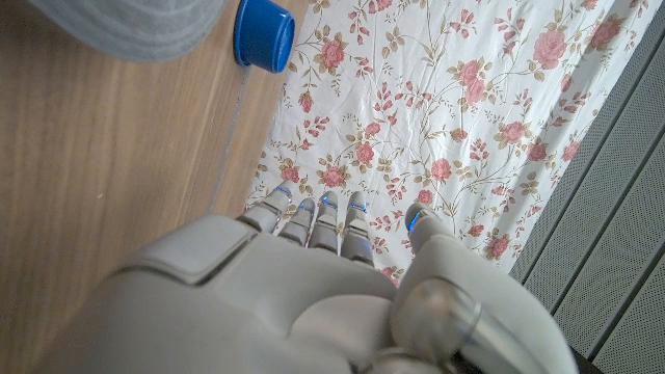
**distance from camera to the blue bottle cap at (263, 33)?**
25.3 cm

**At what distance from the camera does the wooden table at (104, 156) appear?**
14.4 cm

**depth of the grey duck tape roll at (136, 24)**
8.0 cm

**If you measured straight from the grey duck tape roll at (136, 24) to the floral cloth at (469, 104) with a ruler, what would you get?**
71.4 cm

**Tell me how far into the scene the spot at pixel (261, 80) sits, measured from the camera.**
39.5 cm

